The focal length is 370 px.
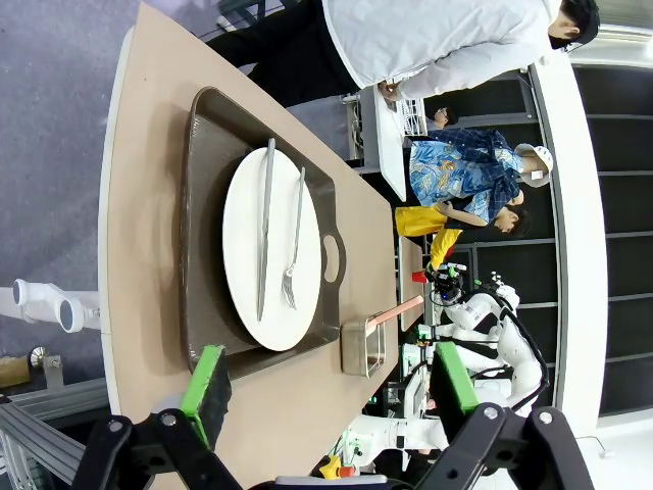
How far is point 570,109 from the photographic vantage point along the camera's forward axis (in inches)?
150.53

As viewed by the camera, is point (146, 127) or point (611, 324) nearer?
point (146, 127)

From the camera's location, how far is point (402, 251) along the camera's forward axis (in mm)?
2236

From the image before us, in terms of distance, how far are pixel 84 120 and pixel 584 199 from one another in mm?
4828

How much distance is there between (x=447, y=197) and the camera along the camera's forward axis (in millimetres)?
2039

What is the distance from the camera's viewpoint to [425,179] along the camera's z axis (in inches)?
80.76

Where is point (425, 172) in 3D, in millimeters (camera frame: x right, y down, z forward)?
(580, -450, 2048)

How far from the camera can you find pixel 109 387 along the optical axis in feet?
0.799

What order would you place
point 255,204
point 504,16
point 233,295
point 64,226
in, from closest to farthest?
point 233,295 → point 255,204 → point 504,16 → point 64,226

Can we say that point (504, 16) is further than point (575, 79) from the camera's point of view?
No

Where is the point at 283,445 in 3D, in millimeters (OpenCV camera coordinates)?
(-59, 276, 474)

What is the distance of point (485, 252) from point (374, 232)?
3.845 m

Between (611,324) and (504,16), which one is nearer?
(504,16)

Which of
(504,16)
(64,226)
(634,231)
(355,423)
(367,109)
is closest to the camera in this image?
(504,16)

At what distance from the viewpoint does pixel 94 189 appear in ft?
3.487

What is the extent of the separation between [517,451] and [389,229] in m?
1.220

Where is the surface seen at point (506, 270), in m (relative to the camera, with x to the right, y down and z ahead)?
(2.281, 0.245, 4.285)

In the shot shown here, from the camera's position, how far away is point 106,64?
3.531ft

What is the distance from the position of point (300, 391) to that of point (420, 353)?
1844mm

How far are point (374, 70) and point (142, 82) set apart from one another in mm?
935

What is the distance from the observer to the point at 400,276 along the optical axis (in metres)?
2.134

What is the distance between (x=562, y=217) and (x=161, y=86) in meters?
4.681

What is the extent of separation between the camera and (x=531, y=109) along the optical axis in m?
4.206
